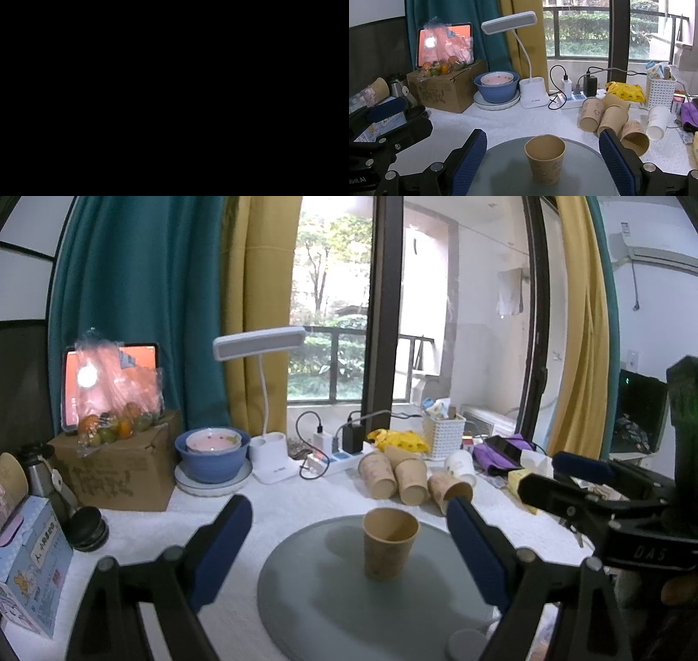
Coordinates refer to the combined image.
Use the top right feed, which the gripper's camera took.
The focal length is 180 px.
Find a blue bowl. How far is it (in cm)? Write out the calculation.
Position in the image: (497, 88)
Endpoints: (477, 88), (516, 87)
Size in the image = sqrt((516 - 477)^2 + (88 - 87)^2) = 39 px
Real size ≈ 13.5 cm
Depth = focal length * real size / size in the image = 180 * 13.5 / 39 = 62.3 cm
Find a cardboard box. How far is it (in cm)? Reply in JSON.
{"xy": [445, 89], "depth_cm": 53.3}
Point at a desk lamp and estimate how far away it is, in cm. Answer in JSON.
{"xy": [527, 78], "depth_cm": 67.4}
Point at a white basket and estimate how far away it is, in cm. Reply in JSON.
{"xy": [660, 87], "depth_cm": 48.6}
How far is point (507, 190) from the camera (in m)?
0.294
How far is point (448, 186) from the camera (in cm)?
6.3
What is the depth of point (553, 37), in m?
2.051
